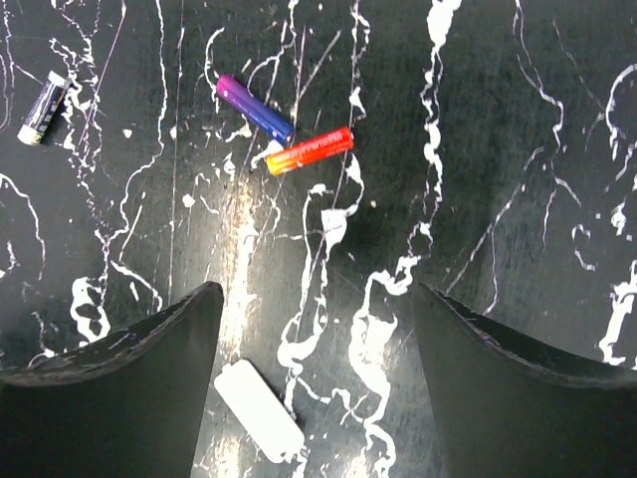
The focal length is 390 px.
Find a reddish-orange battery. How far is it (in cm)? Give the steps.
Position in the image: (336, 141)
Endpoints: (269, 167), (352, 135)
Apparent size = sqrt((352 - 269)^2 + (167 - 135)^2) = 89 px
Actual size: about 4.3 cm
Distance = focal length * actual size / apparent size = 390 * 4.3 / 89 = 18.8 cm
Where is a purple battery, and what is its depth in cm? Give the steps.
Position in the image: (280, 129)
Endpoints: (218, 80), (290, 139)
Apparent size = sqrt((290 - 218)^2 + (139 - 80)^2) = 93 px
Actual size: about 4.4 cm
Distance = focal length * actual size / apparent size = 390 * 4.4 / 93 = 18.5 cm
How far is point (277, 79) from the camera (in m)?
0.191
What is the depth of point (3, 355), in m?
0.250
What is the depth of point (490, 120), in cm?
18.1
